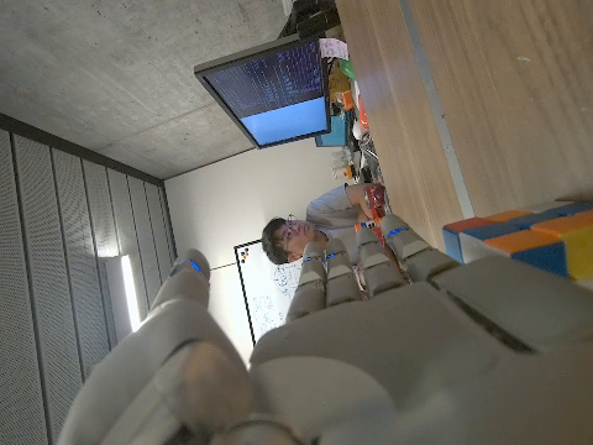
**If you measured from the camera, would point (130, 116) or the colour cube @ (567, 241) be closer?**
The colour cube @ (567, 241)

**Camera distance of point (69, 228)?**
Approx. 1.475 metres

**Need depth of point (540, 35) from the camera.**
Approx. 0.146 metres

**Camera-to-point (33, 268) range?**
Approx. 1.229 metres

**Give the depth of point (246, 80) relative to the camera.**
Approx. 0.845 metres

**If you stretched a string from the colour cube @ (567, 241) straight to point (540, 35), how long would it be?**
Approx. 0.097 metres

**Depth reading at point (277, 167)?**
Approx. 2.393 metres

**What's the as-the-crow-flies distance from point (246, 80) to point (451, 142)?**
Approx. 0.740 metres

